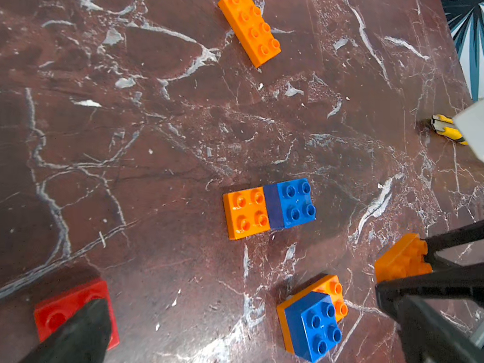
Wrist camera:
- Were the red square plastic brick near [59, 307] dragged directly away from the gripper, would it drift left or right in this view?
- left
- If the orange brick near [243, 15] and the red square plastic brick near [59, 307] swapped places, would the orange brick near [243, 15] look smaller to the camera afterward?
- no
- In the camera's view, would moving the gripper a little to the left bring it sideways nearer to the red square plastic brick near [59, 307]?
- yes
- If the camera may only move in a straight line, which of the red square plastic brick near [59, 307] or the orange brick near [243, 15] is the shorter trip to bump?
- the red square plastic brick
